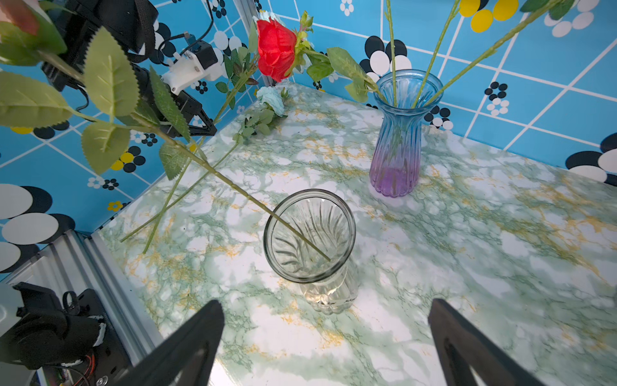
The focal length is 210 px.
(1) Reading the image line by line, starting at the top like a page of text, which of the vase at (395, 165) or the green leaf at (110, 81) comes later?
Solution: the vase
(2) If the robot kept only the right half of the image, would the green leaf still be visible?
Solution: no
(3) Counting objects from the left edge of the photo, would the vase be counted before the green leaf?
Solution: no
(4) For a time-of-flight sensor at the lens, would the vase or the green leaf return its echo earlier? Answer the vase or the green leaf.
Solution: the green leaf
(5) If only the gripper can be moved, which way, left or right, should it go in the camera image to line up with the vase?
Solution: right
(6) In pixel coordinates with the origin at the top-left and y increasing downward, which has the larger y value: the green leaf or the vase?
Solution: the vase
